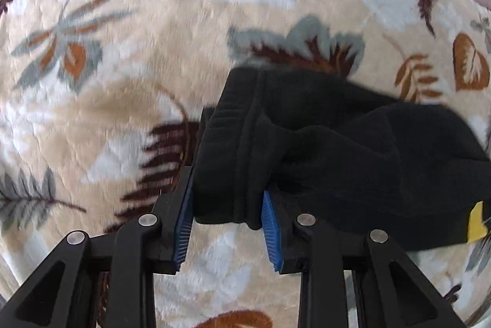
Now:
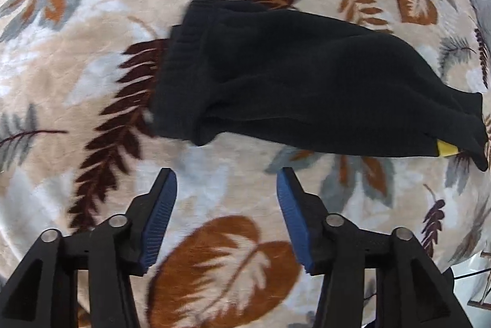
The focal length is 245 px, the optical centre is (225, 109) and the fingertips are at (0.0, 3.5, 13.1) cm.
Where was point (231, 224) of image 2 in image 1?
[245, 316]
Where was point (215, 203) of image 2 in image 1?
[232, 298]
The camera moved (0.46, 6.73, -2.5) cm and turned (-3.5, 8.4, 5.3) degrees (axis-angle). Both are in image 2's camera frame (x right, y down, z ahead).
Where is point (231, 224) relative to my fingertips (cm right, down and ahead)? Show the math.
Match in image 1: (245, 316)
Lens distortion: too large to triangulate
Depth ≈ 18.6 cm
Right of the camera ≈ 0.4 cm
Down from the camera ≈ 9.4 cm
From the fingertips = (right, down, depth) - fingertips = (0.4, 9.4, 18.6) - (0.0, 3.5, 13.1) = (0.4, 5.9, 5.5) cm
Would the fingertips close on that exact spot? no
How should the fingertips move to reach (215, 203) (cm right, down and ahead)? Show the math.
Match in image 1: (232, 298)
Lens distortion: too large to triangulate
Depth ≈ 19.0 cm
Right of the camera ≈ -0.9 cm
Down from the camera ≈ 7.6 cm
From the fingertips = (right, down, depth) - fingertips = (-0.9, 7.6, 19.0) - (0.0, 3.5, 13.1) = (-0.9, 4.1, 5.9) cm
Would the fingertips close on that exact spot? no
